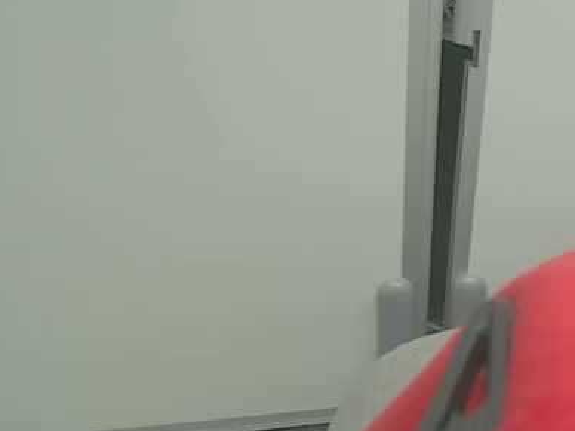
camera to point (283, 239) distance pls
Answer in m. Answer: It's roughly 0.756 m from the lens.
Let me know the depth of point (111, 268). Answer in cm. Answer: It's 76.8 cm away.
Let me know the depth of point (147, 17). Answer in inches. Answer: I'd say 26.8 in.
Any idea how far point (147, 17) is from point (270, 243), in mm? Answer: About 225 mm.
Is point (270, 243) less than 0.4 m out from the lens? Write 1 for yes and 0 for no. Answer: 0
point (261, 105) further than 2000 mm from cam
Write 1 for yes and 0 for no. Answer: 0
